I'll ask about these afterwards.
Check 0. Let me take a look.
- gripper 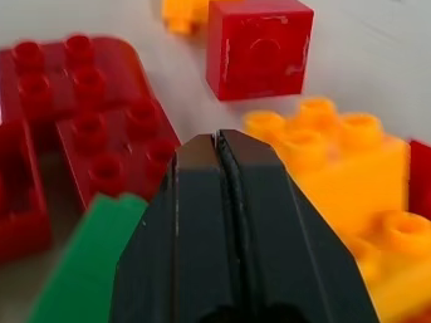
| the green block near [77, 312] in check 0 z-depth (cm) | 9.2 |
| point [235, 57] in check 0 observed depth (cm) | 15.2 |
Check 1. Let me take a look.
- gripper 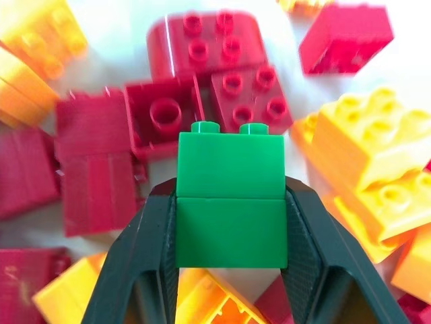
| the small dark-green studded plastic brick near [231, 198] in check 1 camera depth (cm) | 7.9 |
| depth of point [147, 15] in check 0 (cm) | 18.8 |
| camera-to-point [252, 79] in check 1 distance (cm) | 12.2 |
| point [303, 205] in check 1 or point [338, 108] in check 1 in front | point [303, 205] in check 1 |
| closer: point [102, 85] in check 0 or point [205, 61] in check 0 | point [102, 85] in check 0 |
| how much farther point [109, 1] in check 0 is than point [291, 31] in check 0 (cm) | 3.8 |
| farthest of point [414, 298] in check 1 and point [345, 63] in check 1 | point [345, 63] in check 1 |
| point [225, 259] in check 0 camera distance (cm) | 6.3 |
